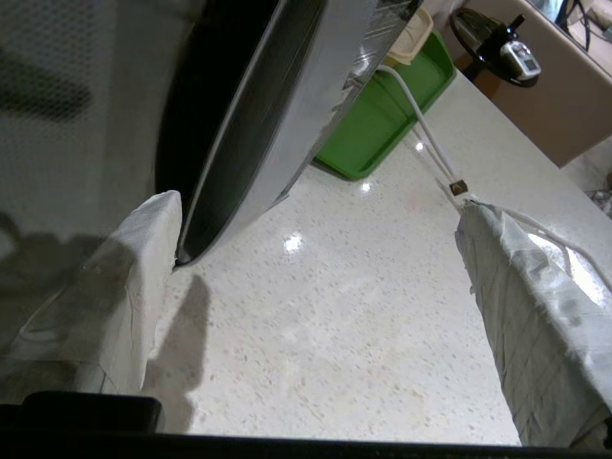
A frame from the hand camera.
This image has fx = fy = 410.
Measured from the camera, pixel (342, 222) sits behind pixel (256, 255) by 5.7cm.
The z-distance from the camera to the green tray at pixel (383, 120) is 47.8cm.
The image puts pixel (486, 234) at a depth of 11.2cm.
